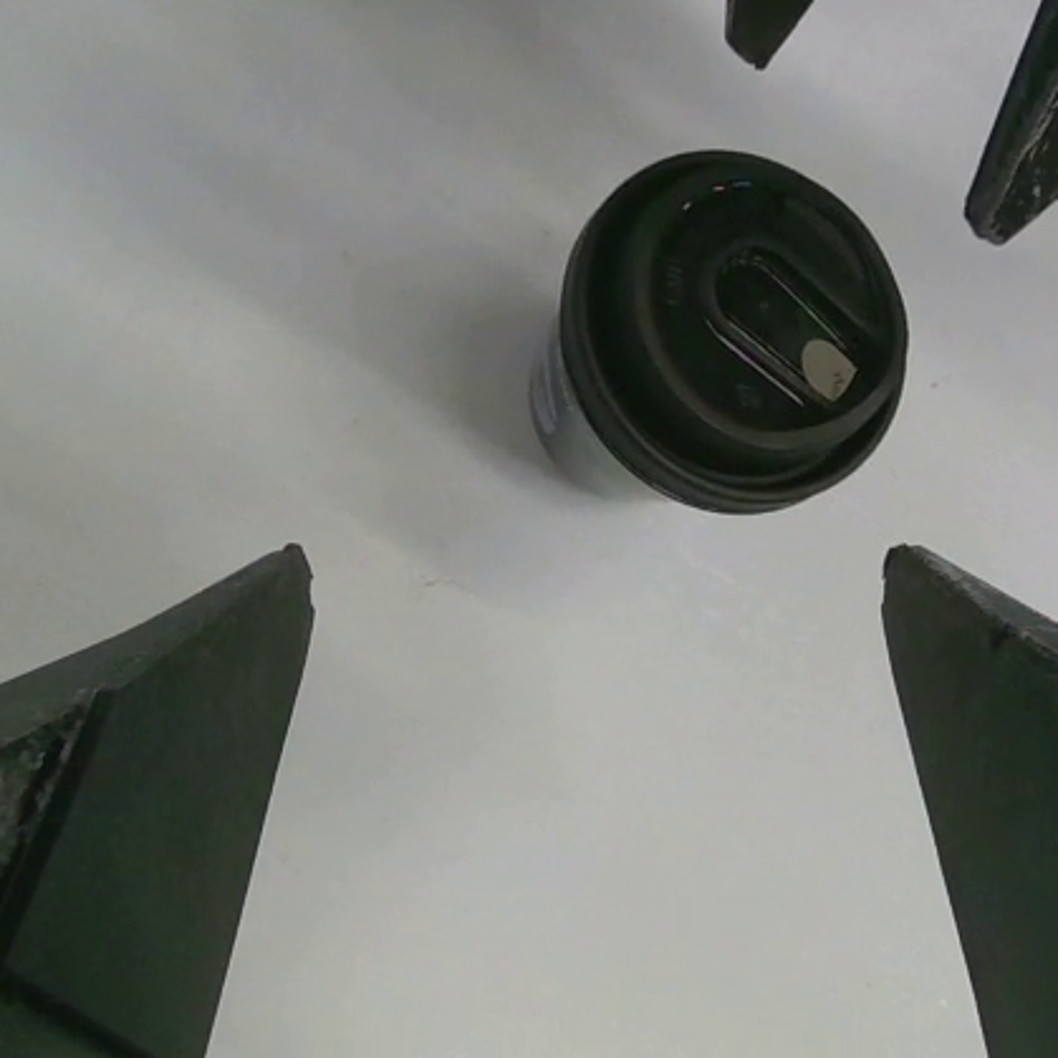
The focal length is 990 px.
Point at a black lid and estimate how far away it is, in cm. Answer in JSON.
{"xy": [733, 311], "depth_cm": 23.0}
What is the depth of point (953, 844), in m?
0.121
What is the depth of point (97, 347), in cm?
28.9
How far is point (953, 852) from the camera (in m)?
0.121
